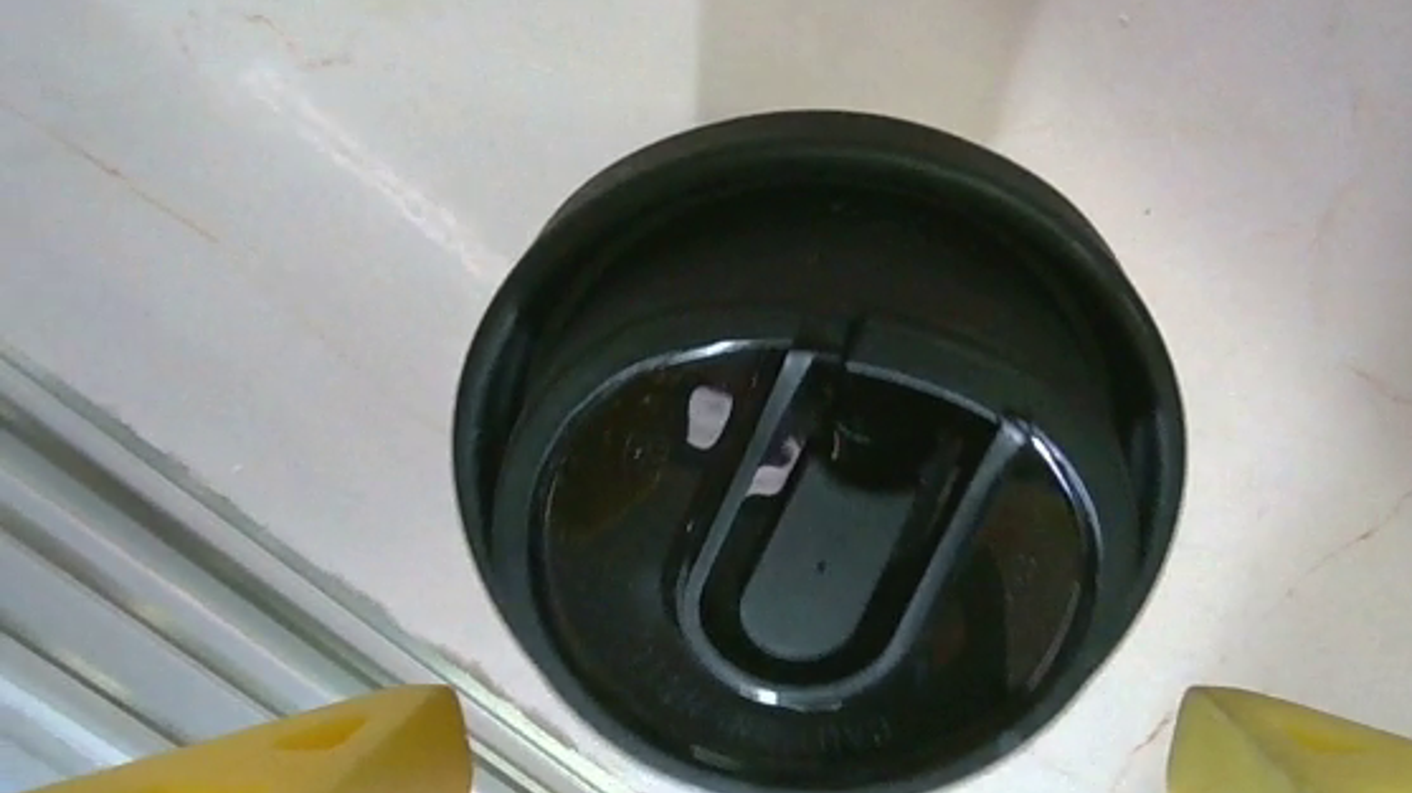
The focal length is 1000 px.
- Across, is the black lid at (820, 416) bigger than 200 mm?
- No.
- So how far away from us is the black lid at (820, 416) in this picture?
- 98 mm.
